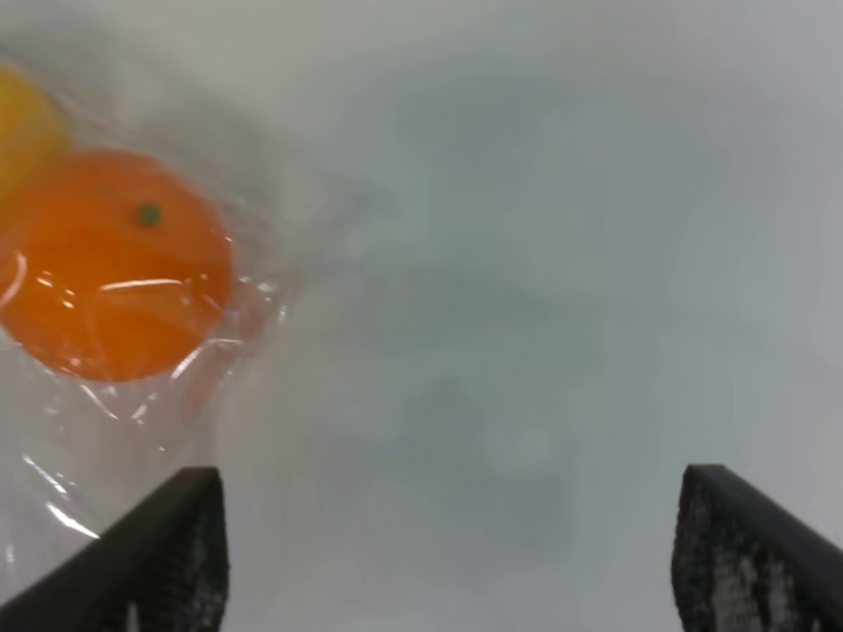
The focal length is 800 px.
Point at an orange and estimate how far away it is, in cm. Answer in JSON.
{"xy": [116, 261], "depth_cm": 24.6}
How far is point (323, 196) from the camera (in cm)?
31.5
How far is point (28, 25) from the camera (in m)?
0.350
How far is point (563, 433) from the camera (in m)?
0.280
